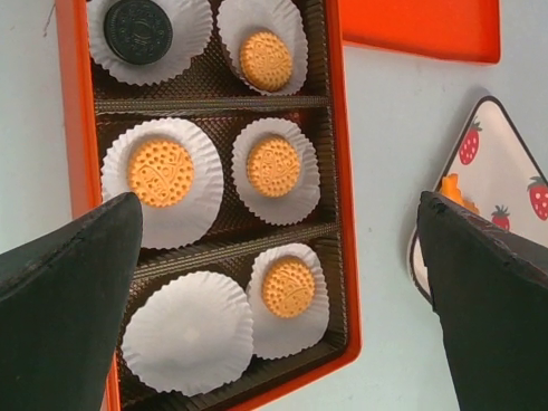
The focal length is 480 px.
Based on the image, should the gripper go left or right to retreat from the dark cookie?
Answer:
Right.
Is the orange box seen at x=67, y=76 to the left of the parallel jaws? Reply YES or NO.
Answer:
YES.
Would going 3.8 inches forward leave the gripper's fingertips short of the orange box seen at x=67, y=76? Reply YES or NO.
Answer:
YES.
